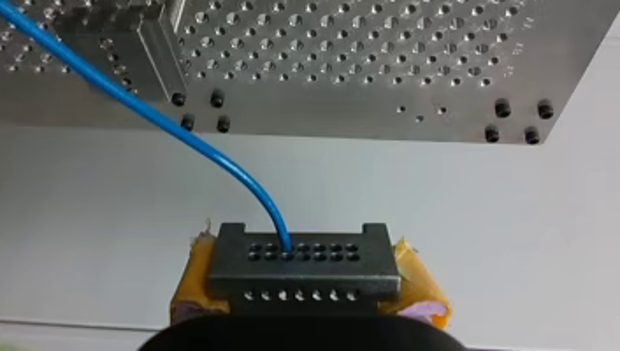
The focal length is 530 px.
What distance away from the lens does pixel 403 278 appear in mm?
117

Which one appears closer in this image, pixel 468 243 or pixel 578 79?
pixel 578 79

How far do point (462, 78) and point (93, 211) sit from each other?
734 mm

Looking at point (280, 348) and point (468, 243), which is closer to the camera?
point (280, 348)

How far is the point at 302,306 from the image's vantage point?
4.42 inches

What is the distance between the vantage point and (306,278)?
111 millimetres

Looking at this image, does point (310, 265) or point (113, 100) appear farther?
point (113, 100)

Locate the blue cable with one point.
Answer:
(139,102)

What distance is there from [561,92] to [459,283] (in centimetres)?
52.2

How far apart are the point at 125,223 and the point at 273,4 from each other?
66.7 cm

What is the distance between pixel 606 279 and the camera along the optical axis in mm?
845

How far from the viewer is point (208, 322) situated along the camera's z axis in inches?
3.27

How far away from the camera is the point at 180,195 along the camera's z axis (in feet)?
3.050

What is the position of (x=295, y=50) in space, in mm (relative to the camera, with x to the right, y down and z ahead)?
(-10, -85, 359)

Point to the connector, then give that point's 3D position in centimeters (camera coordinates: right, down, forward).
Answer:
(302, 262), at (-0.2, 1.9, 11.5)

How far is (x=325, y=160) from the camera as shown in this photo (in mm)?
975

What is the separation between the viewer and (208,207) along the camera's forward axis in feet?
3.003

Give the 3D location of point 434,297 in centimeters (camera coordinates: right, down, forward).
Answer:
(2.6, 2.6, 11.2)

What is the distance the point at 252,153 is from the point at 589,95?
67.7 centimetres
